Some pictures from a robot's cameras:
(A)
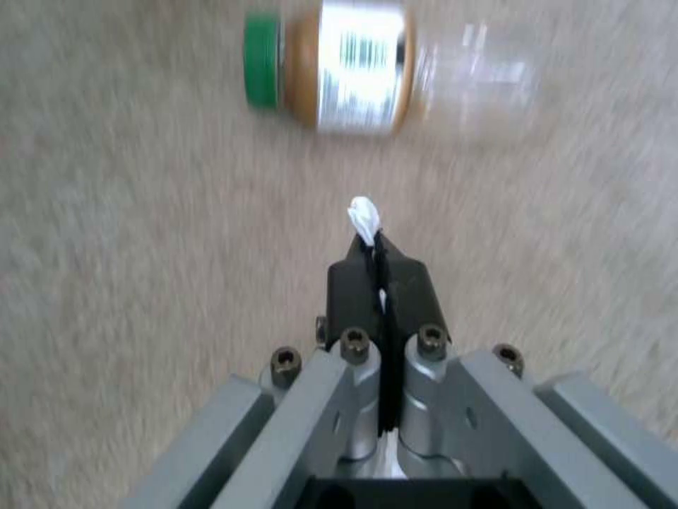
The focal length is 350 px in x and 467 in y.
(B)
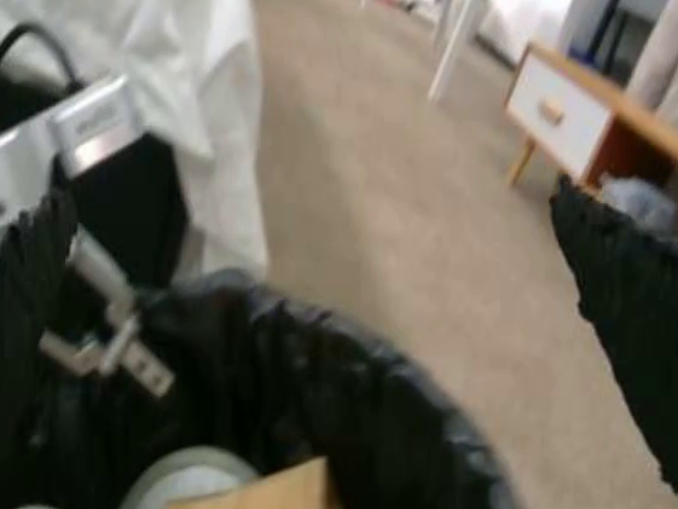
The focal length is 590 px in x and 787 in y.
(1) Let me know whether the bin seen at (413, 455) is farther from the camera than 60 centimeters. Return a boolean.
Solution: false
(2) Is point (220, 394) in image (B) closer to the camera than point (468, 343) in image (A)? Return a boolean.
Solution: false
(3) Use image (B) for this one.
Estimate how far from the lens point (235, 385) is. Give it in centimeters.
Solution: approx. 31.1 centimeters
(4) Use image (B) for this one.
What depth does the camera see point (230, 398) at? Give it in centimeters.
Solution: approx. 31.2 centimeters
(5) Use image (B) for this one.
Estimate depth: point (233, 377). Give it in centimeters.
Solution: approx. 31.0 centimeters
